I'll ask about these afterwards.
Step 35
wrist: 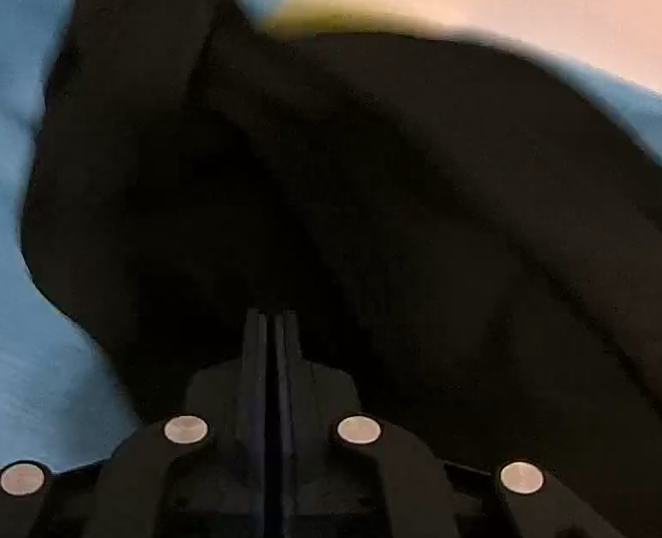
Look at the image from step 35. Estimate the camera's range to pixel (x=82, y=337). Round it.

About 0.15 metres.

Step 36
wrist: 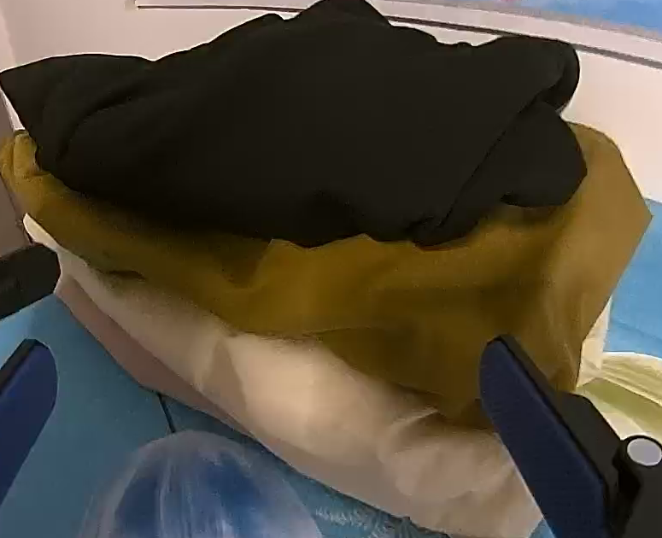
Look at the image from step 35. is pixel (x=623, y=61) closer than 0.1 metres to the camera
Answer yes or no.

No.

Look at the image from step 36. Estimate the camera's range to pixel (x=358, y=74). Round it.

About 0.19 metres.

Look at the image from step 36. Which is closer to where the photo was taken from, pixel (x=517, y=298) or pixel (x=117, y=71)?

Pixel (x=517, y=298).

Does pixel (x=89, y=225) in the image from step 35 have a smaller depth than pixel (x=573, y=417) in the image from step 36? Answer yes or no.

No.

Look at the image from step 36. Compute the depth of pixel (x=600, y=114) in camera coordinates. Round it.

About 0.31 metres.

